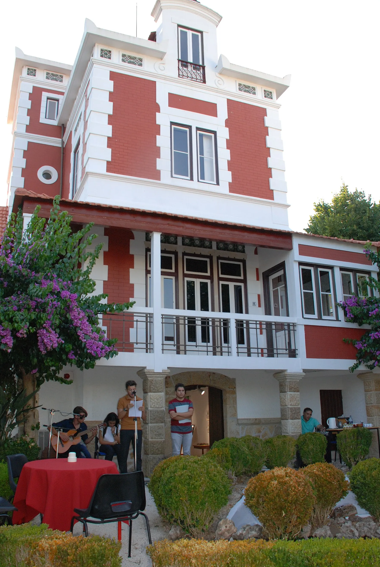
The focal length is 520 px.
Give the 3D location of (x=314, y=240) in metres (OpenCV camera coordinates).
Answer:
(3.34, -1.16, 13.86)

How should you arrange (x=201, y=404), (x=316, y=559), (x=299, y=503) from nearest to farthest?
(x=316, y=559), (x=299, y=503), (x=201, y=404)

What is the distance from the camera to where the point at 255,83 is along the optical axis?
15.9 m

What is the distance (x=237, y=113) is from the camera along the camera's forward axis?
15.4m

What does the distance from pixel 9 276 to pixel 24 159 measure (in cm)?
906

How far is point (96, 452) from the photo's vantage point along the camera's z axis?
34.3 ft

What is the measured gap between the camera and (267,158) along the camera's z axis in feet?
50.3

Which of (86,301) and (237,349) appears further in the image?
(237,349)

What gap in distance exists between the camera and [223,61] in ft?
49.9

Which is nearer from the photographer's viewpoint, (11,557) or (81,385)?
(11,557)

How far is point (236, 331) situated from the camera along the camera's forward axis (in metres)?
13.2

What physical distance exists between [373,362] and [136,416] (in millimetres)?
7225

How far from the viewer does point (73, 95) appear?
16.0m

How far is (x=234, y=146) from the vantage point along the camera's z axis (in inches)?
589

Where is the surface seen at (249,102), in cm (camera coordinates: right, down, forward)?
(178, -545, 1563)

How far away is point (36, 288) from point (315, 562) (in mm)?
6246

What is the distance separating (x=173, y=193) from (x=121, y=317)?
3.75 metres

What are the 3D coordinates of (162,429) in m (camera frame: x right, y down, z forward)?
(-0.57, 3.07, 10.77)

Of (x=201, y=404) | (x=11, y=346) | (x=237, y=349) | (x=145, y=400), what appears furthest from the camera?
(x=201, y=404)

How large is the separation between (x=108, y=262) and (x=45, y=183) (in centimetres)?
566

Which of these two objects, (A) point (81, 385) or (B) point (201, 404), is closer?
(A) point (81, 385)

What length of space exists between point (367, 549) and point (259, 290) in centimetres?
1070

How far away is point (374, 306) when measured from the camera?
1342 cm
